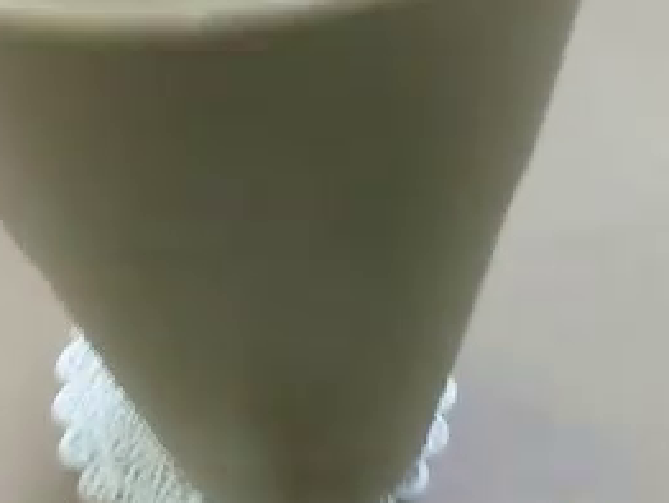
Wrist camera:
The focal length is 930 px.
[request] Is the distance from the camera to the cup at (246, 95) smaller than the distance from the camera to point (243, 481)? (Y/N)
[reply] Y
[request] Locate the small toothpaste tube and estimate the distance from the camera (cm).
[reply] can't see any small toothpaste tube
[request] Quick one: depth of point (213, 486) in cm? Leave out the unit.
[reply] 18
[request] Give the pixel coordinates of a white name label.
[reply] not found
